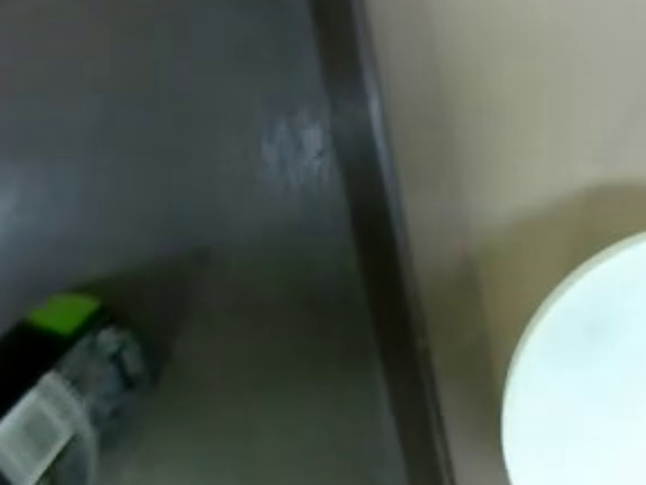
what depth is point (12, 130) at The z-distance from the camera to point (12, 130) is 0.245 m.
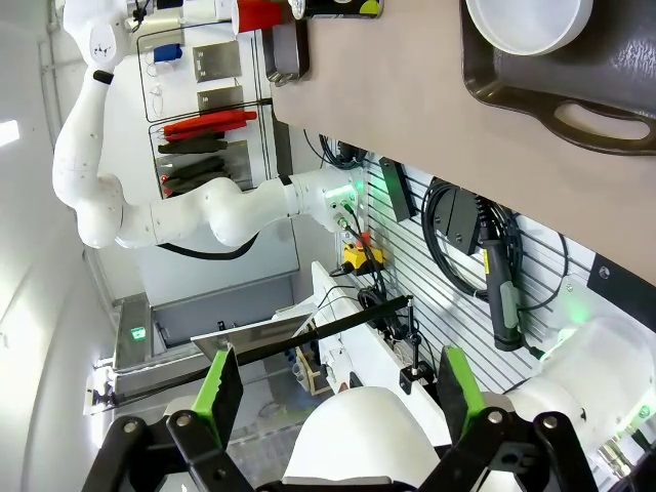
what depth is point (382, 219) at The z-distance from the camera to point (382, 219) is 0.897 m.
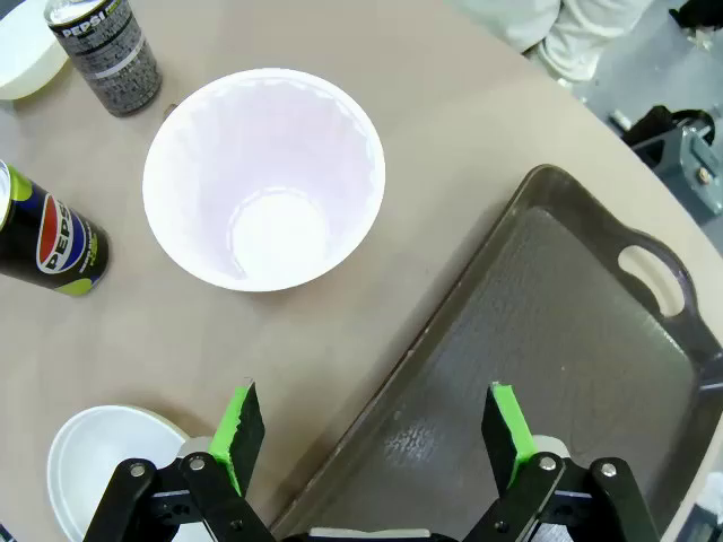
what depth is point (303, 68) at The z-distance from the camera to point (303, 68) is 0.278 m.
